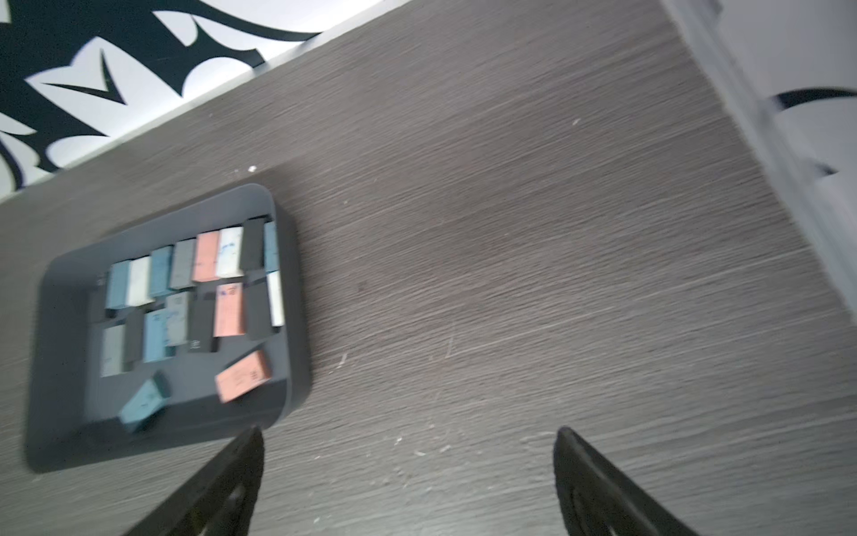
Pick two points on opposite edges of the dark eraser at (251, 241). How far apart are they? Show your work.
Physical size ≈ 4.7 cm
Opposite edges: (250, 269), (253, 218)
Apparent size = √((253 − 250)² + (269 − 218)²) = 51 px
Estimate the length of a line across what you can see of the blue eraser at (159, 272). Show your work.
Physical size ≈ 4.7 cm
Opposite edges: (159, 295), (161, 247)
Apparent size = √((161 − 159)² + (295 − 247)²) = 48 px
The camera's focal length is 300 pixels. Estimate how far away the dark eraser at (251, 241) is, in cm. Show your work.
Depth = focal length × physical size / apparent size = 300 × 4.7 / 51 = 27.6 cm
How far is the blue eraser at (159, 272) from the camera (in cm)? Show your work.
Depth = focal length × physical size / apparent size = 300 × 4.7 / 48 = 29.4 cm
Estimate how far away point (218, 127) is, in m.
0.36
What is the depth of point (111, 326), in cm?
31.6
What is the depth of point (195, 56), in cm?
34.6
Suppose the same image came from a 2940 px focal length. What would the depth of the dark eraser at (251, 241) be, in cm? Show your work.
Depth = focal length × physical size / apparent size = 2940 × 4.7 / 51 = 270.9 cm
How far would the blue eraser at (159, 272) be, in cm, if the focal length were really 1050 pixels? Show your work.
Depth = focal length × physical size / apparent size = 1050 × 4.7 / 48 = 102.8 cm
